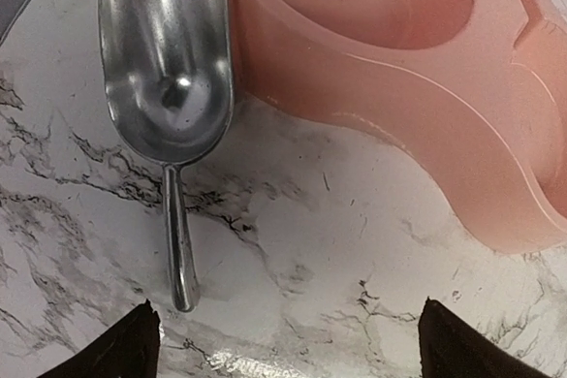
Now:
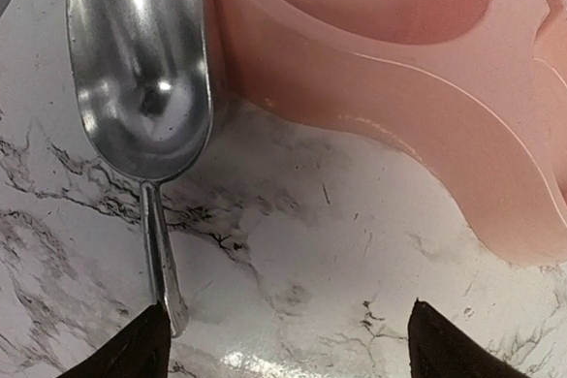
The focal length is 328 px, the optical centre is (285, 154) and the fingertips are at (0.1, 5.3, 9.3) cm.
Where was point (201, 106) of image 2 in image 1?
[219, 99]
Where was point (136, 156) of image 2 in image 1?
[158, 143]
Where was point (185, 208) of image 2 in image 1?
[199, 192]
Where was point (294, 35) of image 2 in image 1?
[300, 39]
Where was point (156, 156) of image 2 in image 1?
[175, 144]
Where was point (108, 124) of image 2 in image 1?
[132, 114]
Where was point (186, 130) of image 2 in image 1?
[202, 122]
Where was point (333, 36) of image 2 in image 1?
[334, 40]
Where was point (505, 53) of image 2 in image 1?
[486, 58]
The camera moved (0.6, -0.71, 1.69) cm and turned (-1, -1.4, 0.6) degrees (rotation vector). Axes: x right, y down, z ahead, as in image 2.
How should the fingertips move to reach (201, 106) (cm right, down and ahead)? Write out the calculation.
In image 1: (219, 99)
Lens distortion: too large to triangulate
Depth by eye: about 10.4 cm
Right of the camera = (x - centre x) * depth / focal length = (201 - 285) * 10.4 / 328 = -2.7 cm
Down from the camera = (y - centre y) * depth / focal length = (106 - 154) * 10.4 / 328 = -1.5 cm
Offset = (right, down, depth) - fingertips = (-2.7, -1.5, 10.4) - (0.1, 5.3, 9.3) = (-2.8, -6.8, 1.1) cm
Between the fingers? no
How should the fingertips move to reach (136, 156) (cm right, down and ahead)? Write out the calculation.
In image 1: (158, 143)
Lens distortion: too large to triangulate
Depth by eye: about 11.0 cm
Right of the camera: about -5.4 cm
Down from the camera: about 0.1 cm
Offset = (right, down, depth) - fingertips = (-5.4, 0.1, 11.0) - (0.1, 5.3, 9.3) = (-5.5, -5.2, 1.7) cm
Between the fingers? no
